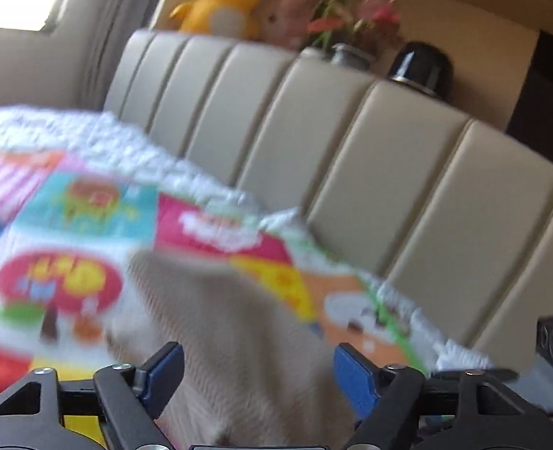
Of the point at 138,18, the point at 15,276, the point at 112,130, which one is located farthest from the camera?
the point at 138,18

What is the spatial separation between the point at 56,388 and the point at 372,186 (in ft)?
1.898

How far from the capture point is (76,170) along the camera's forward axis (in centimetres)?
54.4

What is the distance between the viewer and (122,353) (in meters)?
0.248

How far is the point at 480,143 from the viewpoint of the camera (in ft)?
1.621

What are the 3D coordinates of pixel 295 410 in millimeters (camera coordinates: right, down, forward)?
(13, 115, 203)

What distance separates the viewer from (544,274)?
42.7 cm

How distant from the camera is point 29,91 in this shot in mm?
1485

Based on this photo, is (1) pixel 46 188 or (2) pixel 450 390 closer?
(2) pixel 450 390

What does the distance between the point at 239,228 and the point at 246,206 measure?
0.144 m

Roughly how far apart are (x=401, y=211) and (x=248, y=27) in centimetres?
97.5

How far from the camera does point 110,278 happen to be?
0.334m

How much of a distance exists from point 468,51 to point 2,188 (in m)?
1.297

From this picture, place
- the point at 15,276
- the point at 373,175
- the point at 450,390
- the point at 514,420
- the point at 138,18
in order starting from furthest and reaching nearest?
the point at 138,18, the point at 373,175, the point at 15,276, the point at 450,390, the point at 514,420

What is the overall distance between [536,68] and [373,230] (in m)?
0.723

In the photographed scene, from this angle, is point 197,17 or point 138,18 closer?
point 197,17

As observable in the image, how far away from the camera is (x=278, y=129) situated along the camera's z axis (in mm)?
708

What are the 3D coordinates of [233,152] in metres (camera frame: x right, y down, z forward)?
(-0.093, -0.159, 0.771)

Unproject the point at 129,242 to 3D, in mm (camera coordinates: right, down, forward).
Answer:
(-177, 19, 406)

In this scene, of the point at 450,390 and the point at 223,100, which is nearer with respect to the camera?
the point at 450,390

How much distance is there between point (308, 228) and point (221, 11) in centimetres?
90.0

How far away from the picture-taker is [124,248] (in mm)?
395

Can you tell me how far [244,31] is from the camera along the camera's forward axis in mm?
1159
